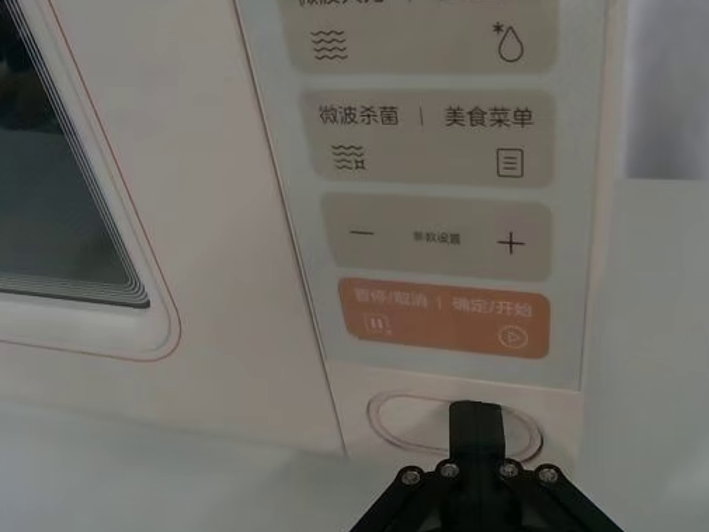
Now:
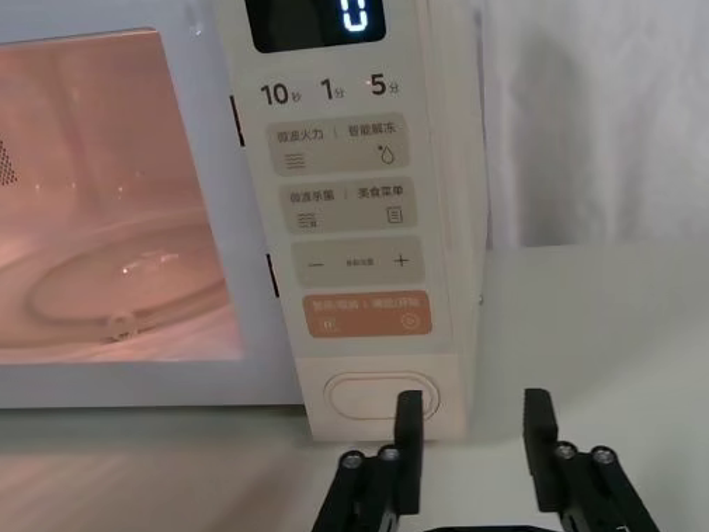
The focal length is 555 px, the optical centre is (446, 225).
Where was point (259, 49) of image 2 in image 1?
out of view
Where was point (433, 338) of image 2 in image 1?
[547, 366]
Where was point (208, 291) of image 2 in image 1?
hidden
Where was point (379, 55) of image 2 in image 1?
out of view
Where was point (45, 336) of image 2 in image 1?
hidden
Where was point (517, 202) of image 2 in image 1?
[631, 117]
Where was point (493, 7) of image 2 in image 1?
out of view
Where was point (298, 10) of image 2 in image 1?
out of view
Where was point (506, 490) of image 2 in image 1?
out of view
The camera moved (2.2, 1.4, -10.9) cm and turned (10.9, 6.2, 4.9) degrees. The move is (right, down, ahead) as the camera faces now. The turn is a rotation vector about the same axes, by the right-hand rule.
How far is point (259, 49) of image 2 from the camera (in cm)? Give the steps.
Same point in image 1: out of view, so can't triangulate
Depth ≈ 21.3 cm
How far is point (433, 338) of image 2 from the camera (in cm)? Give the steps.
Same point in image 1: (547, 366)
Lens distortion: small
Without the rotation = (547, 366) rotated by (-10.9, -6.2, -4.9) degrees = (507, 475)
Disparity in y = 475 − 338 = 137 px
Pixels from centre = 475 − 225 = 250 px
Depth = (focal length × move down − pixels from centre × move ahead) / disparity = (555 × 1.4 − 250 × (-10.9)) / 137 = (777 − (-2725)) / 137 = 3502 / 137 = 25.6 cm
